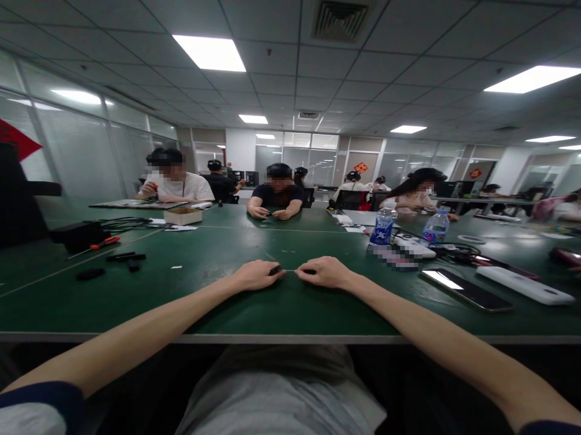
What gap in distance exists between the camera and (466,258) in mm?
595

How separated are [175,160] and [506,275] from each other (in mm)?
1968

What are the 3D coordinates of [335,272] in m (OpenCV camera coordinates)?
(0.092, 0.149, 0.380)

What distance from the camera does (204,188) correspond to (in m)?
1.571

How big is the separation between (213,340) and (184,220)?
704 mm

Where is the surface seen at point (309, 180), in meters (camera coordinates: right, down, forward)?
(0.578, -1.499, 5.697)

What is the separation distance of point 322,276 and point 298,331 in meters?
0.129

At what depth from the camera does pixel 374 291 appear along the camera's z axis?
0.343 m

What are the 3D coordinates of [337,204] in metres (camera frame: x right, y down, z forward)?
(0.739, -0.275, 2.906)

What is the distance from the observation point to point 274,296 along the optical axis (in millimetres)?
374

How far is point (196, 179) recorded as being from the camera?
61.22 inches

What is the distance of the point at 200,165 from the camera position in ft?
22.864

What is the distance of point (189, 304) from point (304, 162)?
5668 mm

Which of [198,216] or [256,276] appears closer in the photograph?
[256,276]

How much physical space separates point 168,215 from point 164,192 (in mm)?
808

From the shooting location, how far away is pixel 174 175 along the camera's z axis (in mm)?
1533

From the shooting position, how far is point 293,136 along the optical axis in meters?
5.558

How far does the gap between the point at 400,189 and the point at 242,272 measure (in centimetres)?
171.2

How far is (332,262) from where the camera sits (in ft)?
1.317
